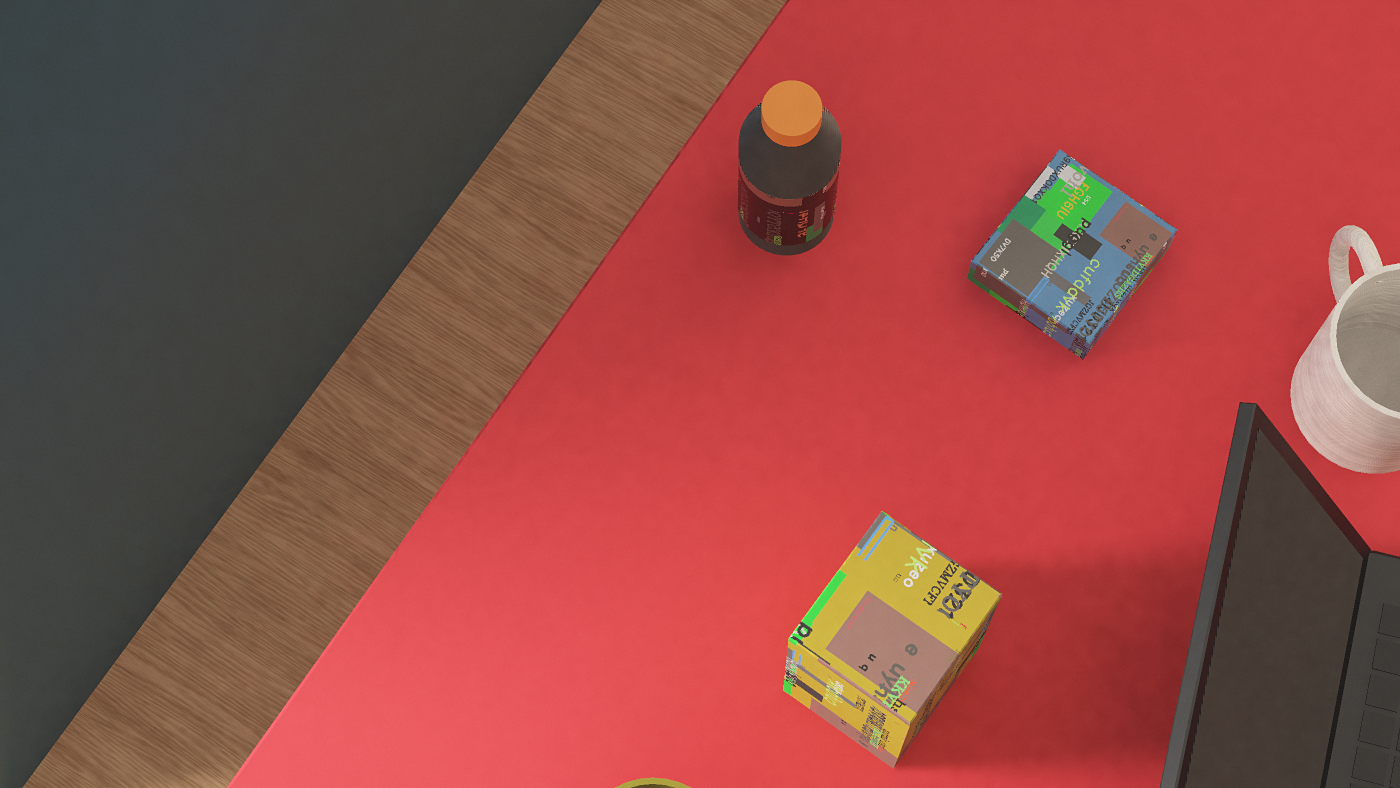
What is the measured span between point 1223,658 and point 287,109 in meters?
0.896

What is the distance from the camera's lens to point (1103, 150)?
4.439ft

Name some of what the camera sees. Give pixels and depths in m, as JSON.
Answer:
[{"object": "box", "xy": [888, 638], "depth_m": 1.145}, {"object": "mug", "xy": [1364, 358], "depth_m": 1.310}]

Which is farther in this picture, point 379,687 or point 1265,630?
point 379,687

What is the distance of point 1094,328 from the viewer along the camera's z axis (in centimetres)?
129.3

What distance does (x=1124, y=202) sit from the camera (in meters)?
1.314

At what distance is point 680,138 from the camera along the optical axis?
86.83 inches

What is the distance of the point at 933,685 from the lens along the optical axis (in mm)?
1138

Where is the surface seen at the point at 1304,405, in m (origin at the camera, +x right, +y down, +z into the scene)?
(0.313, 0.006, 1.282)

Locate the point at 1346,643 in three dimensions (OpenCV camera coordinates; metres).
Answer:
(0.325, 0.126, 1.245)

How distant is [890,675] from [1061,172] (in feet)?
1.065

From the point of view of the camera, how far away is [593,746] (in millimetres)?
1254

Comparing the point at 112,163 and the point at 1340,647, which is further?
the point at 112,163

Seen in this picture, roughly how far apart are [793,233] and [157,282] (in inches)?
23.30

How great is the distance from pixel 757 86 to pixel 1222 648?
439 millimetres

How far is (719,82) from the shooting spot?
2.222 metres

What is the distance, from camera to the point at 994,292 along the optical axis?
1320 mm

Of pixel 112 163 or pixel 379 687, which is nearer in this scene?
pixel 379 687
